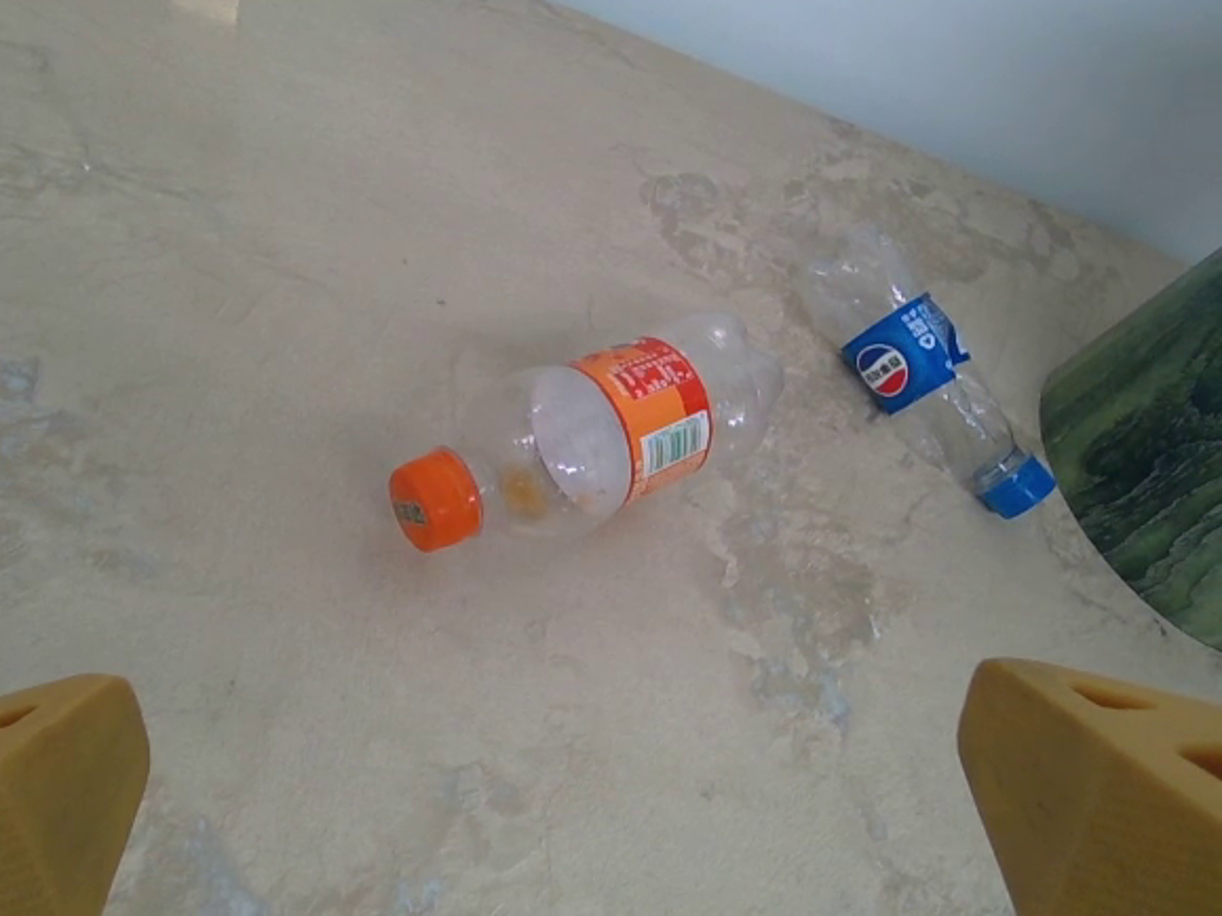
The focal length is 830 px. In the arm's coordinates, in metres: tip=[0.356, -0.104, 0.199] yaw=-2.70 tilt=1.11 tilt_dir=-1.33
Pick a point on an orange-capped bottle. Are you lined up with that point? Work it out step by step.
Orange-capped bottle: pixel (589, 433)
Going straight down, the gripper lands at: (307, 864)
Offset right in the picture ≈ 0.064 m
Offset up in the picture ≈ 0.126 m
Picture right, in the arm's axes = (cos(yaw), sin(yaw)) = (cos(-2.70), sin(-2.70)) = (-0.904, -0.427)
Picture up, in the arm's axes = (-sin(yaw), cos(yaw)) = (0.427, -0.904)
Move = offset right × picture right + offset up × picture up = 0.064 × (-0.904, -0.427) + 0.126 × (0.427, -0.904) = (-0.004, -0.141) m
Goal = tip + move = (0.356, -0.104) + (-0.004, -0.141) = (0.352, -0.245) m
Distance to move = √((-0.004)² + (-0.141)²) = 0.141 m
Lined up (within 0.02 m)? 0.141 ≥ 0.02, so no
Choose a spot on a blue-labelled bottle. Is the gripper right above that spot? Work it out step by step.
Blue-labelled bottle: pixel (914, 378)
Going straight down, the gripper lands at: (307, 864)
Offset right in the picture ≈ 0.241 m
Offset up in the picture ≈ 0.208 m
Picture right, in the arm's axes = (cos(yaw), sin(yaw)) = (cos(-2.70), sin(-2.70)) = (-0.904, -0.427)
Picture up, in the arm's axes = (-sin(yaw), cos(yaw)) = (0.427, -0.904)
Move = offset right × picture right + offset up × picture up = 0.241 × (-0.904, -0.427) + 0.208 × (0.427, -0.904) = (-0.129, -0.291) m
Goal = tip + move = (0.356, -0.104) + (-0.129, -0.291) = (0.227, -0.395) m
Distance to move = √((-0.129)² + (-0.291)²) = 0.318 m
Lined up (within 0.02 m)? 0.318 ≥ 0.02, so no
